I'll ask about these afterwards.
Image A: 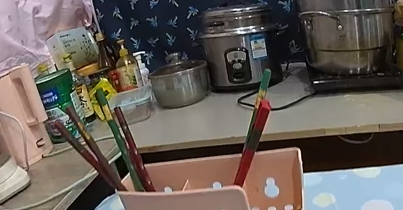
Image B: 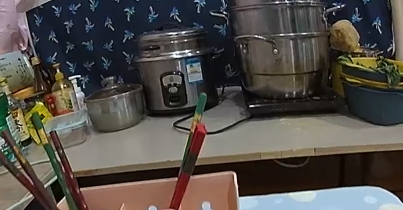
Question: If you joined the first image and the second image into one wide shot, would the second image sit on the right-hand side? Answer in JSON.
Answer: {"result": "yes"}

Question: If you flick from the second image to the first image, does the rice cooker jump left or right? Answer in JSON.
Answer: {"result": "right"}

